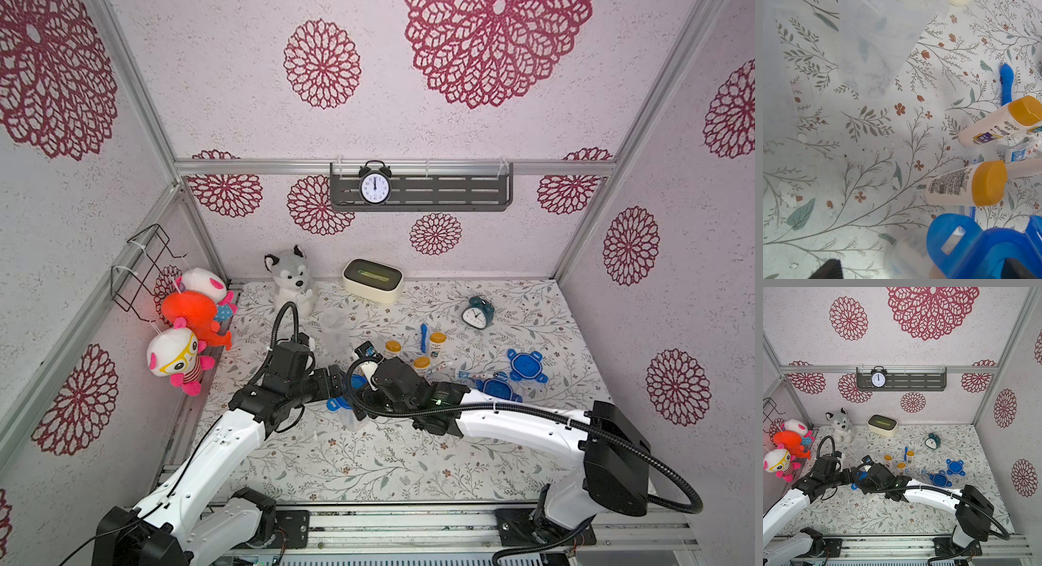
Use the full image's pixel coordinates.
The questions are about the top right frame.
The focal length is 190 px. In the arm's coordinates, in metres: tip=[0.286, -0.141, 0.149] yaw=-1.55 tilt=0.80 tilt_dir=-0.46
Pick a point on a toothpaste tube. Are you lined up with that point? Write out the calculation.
Toothpaste tube: at (1021, 150)
Going straight down, the gripper lands at: (874, 233)
Offset right in the image ≈ 0.263 m
Offset up in the image ≈ 0.124 m
Image right, in the arm's axes = (cos(yaw), sin(yaw)) = (cos(-1.55), sin(-1.55)) = (0.021, -1.000)
Image up, in the arm's axes = (-sin(yaw), cos(yaw)) = (1.000, 0.021)
Move = offset right × image right + offset up × image up = 0.263 × (0.021, -1.000) + 0.124 × (1.000, 0.021) = (0.130, -0.260) m
New position = tip + move = (0.286, -0.141) + (0.130, -0.260) = (0.416, -0.401) m
Distance to move = √(0.130² + (-0.260)²) = 0.291 m
Lined up (within 0.02 m)? 0.291 ≥ 0.02, so no
